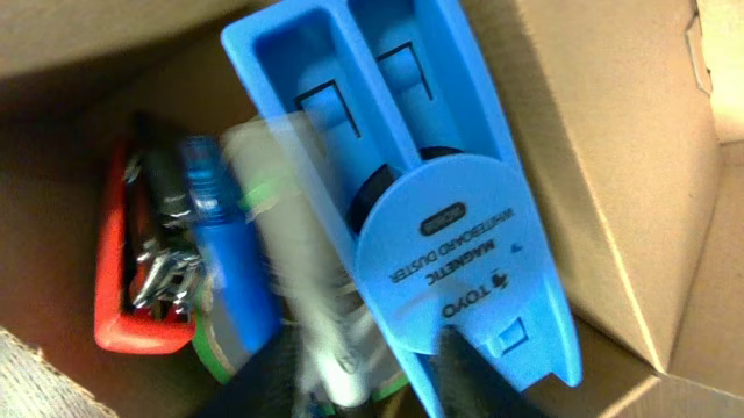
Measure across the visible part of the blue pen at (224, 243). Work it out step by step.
Actual size ≈ 1.3 cm
Endpoints: (202, 253), (256, 231)
Size in the image = √((256 − 202)² + (253 − 231)²) = 58 px
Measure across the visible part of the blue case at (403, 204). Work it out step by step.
Actual size ≈ 5.1 cm
Endpoints: (332, 240), (515, 149)
Size in the image = √((515 − 332)² + (240 − 149)²) = 204 px
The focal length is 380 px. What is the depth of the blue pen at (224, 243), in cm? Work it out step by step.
Depth = focal length × actual size / size in the image = 380 × 1.3 / 58 = 8.5 cm
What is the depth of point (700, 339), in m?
0.141
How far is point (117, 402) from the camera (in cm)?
9.0
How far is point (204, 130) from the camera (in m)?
0.166
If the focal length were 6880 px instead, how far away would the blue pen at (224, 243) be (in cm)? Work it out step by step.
Depth = focal length × actual size / size in the image = 6880 × 1.3 / 58 = 154.2 cm
